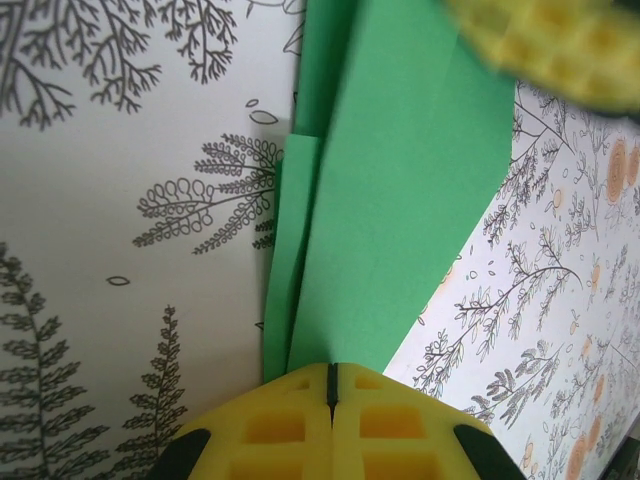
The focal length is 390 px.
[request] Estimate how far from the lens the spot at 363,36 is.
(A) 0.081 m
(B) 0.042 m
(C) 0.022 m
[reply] (A)
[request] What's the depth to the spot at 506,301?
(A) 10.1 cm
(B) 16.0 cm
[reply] (B)
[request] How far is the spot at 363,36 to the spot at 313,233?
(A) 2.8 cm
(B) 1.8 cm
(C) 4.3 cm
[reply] (C)
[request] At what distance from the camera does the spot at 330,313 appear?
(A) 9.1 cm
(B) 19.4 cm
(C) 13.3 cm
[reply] (A)
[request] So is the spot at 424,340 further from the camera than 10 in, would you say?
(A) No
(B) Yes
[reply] (A)
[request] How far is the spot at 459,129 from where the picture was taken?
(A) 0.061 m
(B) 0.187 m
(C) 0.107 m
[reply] (C)
